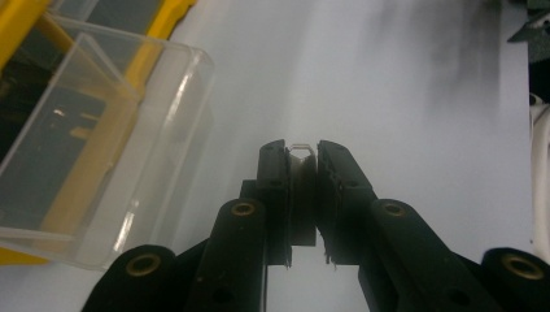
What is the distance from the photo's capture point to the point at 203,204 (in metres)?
0.22

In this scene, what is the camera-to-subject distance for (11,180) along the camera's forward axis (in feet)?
0.44

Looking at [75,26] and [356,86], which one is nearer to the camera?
[75,26]

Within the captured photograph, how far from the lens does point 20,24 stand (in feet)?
0.47

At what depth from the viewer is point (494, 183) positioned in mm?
231

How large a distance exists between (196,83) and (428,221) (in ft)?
0.65

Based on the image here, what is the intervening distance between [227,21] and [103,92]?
0.510ft

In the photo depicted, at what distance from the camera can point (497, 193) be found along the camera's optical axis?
0.750ft

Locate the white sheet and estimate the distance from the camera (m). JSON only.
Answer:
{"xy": [414, 98], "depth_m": 0.259}

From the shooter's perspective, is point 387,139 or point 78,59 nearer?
point 78,59

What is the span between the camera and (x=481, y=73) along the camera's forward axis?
268 mm

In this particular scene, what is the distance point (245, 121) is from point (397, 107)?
0.14 m

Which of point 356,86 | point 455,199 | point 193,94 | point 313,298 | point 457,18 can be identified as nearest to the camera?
point 193,94

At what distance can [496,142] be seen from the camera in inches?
9.60

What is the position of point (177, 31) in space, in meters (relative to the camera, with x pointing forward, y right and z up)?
(0.284, -0.099, 0.126)

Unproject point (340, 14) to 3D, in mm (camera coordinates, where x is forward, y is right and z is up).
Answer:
(292, 68, 147)

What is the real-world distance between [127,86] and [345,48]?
0.20 metres

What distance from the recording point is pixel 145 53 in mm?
163
